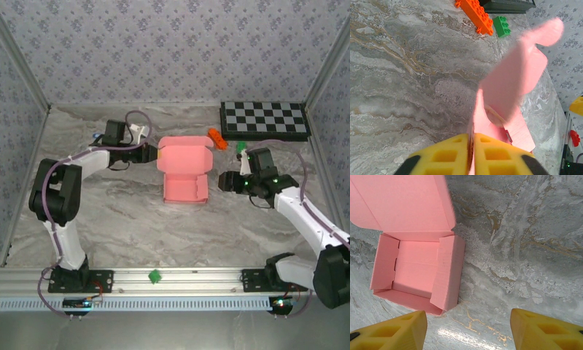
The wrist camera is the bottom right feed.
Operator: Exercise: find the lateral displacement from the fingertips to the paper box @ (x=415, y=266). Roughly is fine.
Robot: left 0.09 m
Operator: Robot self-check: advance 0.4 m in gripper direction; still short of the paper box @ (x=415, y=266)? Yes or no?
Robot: no
